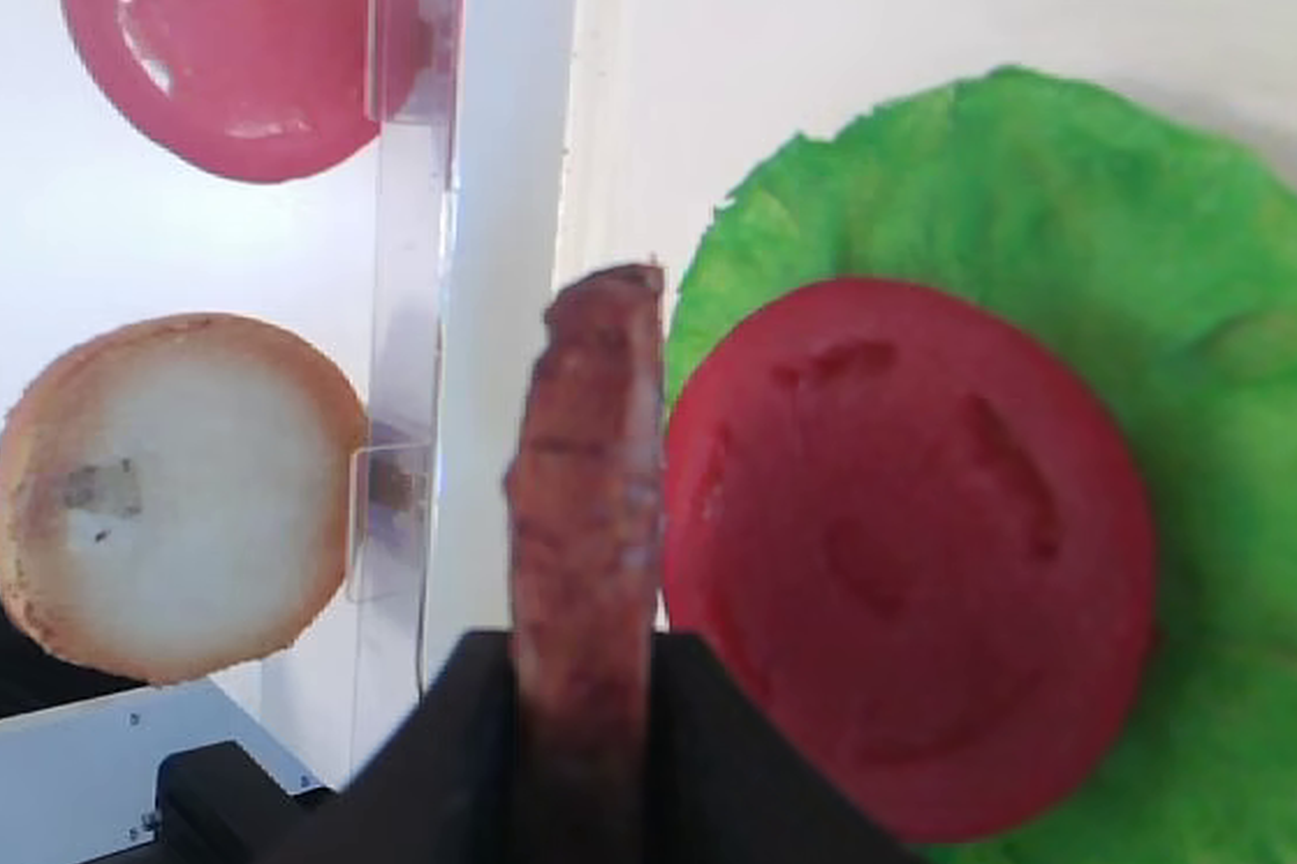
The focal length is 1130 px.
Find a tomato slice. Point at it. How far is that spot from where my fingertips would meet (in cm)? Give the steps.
Where the fingertips would meet: at (579, 706), depth ≈ 12.2 cm
Tomato slice: at (909, 545), depth ≈ 15.7 cm
Forward = object depth − fingertip depth = 15.7 − 12.2 = 3.5 cm
Right of the fingertips ≈ 4.6 cm
Down from the fingertips ≈ -1.5 cm
Total distance = √(forward² + right² + down²) = √(3.5² + 4.6² + (-1.5)²) = 6.0 cm
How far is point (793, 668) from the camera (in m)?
0.17
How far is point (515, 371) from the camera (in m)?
0.26
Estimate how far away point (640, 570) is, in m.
0.10
